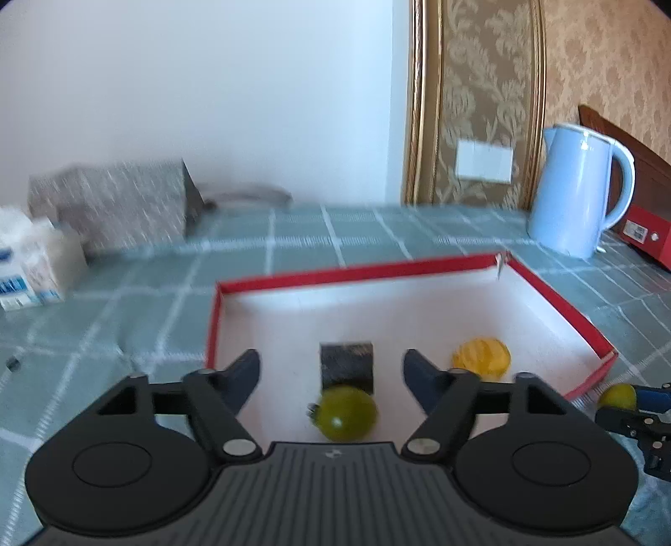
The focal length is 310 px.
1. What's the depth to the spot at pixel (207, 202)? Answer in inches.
22.0 inches.
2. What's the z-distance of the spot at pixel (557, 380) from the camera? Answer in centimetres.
20.5 centimetres.
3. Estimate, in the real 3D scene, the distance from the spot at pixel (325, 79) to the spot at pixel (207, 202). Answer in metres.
0.377 metres.
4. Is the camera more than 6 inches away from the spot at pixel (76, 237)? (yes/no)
Yes.
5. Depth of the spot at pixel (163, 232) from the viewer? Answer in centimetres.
39.6 centimetres.
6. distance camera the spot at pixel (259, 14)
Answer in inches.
19.6 inches.
